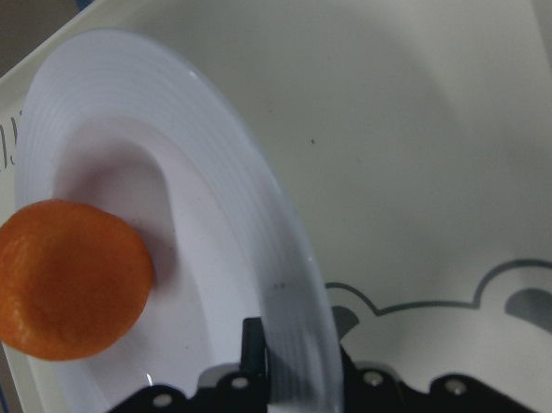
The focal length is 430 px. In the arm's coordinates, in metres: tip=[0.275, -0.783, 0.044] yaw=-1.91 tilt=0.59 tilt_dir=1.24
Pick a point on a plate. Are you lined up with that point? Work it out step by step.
Plate: at (128, 133)
Spot straight below the gripper: (320, 321)
Offset right in the image ≈ -0.059 m
Offset up in the image ≈ 0.080 m
Image right, in the arm's axes = (cos(yaw), sin(yaw)) = (cos(-1.91), sin(-1.91)) = (-0.333, -0.943)
Image up, in the arm's axes = (-sin(yaw), cos(yaw)) = (0.943, -0.333)
Move = offset right · image right + offset up · image up = -0.059 · (-0.333, -0.943) + 0.080 · (0.943, -0.333) = (0.095, 0.029) m
New position = tip + move = (0.275, -0.783) + (0.095, 0.029) = (0.370, -0.754) m
Distance to move = √(0.095² + 0.029²) = 0.099 m
Lined up (within 0.02 m)? 0.099 ≥ 0.02, so no
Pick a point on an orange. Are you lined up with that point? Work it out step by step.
Orange: at (66, 273)
Spot straight below the gripper: (320, 321)
Offset right in the image ≈ -0.079 m
Offset up in the image ≈ 0.025 m
Image right, in the arm's axes = (cos(yaw), sin(yaw)) = (cos(-1.91), sin(-1.91)) = (-0.333, -0.943)
Image up, in the arm's axes = (-sin(yaw), cos(yaw)) = (0.943, -0.333)
Move = offset right · image right + offset up · image up = -0.079 · (-0.333, -0.943) + 0.025 · (0.943, -0.333) = (0.050, 0.066) m
New position = tip + move = (0.275, -0.783) + (0.050, 0.066) = (0.325, -0.717) m
Distance to move = √(0.050² + 0.066²) = 0.083 m
Lined up (within 0.02 m)? 0.083 ≥ 0.02, so no
